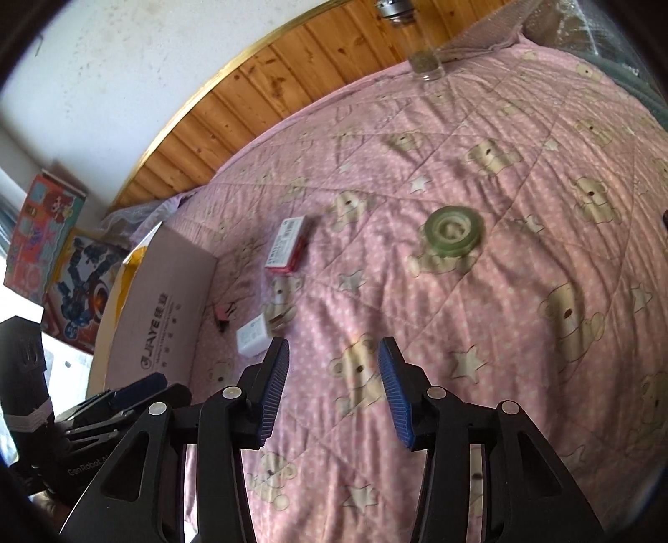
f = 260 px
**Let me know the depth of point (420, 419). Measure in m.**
0.069 metres.

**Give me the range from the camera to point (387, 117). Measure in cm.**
35.0 centimetres.

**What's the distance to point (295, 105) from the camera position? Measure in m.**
0.522 metres.

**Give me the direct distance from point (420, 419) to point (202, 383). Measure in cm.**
30.4 centimetres.

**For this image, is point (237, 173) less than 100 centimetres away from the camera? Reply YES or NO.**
YES.

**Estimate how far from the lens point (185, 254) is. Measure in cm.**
34.5 centimetres.

